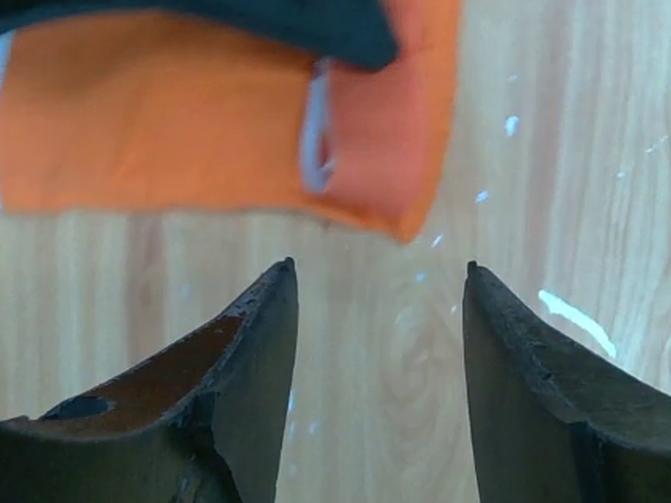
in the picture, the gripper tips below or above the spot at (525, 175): below
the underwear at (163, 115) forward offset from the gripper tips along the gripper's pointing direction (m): 0.08
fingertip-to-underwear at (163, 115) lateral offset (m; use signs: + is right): -0.07
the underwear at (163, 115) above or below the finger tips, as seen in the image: above
